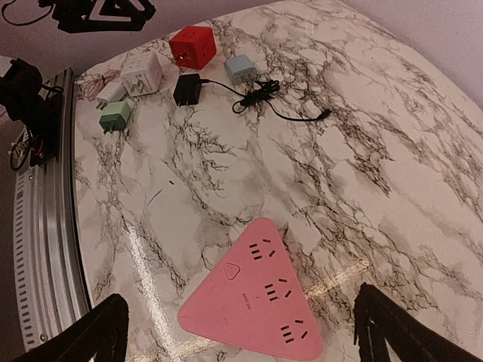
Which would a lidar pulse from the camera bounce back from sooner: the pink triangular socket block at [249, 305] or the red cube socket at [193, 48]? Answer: the pink triangular socket block
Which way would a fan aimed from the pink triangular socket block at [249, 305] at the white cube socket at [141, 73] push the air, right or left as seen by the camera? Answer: left
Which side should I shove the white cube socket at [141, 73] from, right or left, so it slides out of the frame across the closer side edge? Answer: right
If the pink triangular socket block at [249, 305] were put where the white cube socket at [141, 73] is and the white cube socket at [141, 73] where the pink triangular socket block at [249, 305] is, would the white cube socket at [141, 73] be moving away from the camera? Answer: no
